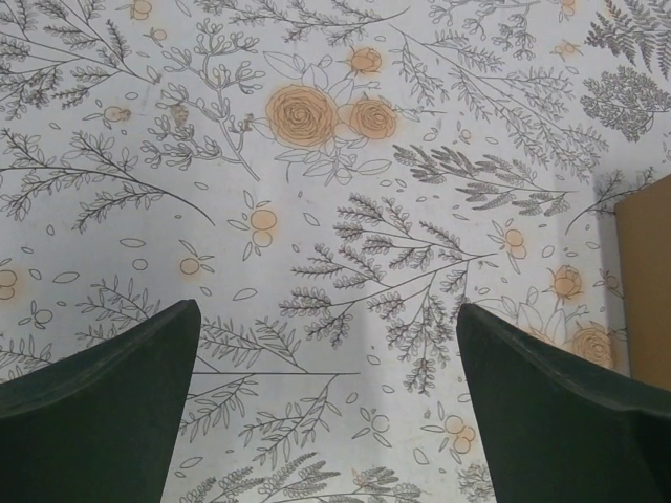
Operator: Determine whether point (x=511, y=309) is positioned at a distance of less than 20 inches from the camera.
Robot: Yes.
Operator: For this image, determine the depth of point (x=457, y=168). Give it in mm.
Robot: About 258 millimetres from the camera.
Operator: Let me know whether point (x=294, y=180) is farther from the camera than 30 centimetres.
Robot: No.
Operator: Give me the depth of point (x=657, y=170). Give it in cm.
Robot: It's 28.7 centimetres away.
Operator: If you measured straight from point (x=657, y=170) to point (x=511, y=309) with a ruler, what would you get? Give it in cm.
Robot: About 14.9 centimetres apart.
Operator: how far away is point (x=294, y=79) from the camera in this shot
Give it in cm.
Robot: Somewhere near 25.5 centimetres.
